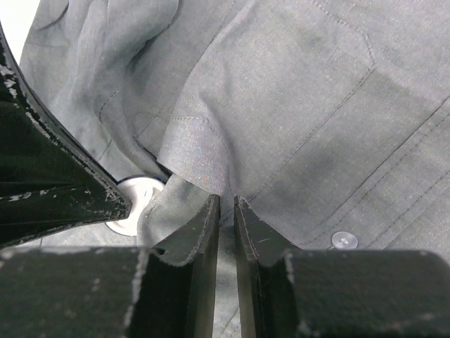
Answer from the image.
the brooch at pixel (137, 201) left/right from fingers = Left 5.3 centimetres.
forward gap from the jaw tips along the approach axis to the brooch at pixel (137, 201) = 0.9 centimetres.
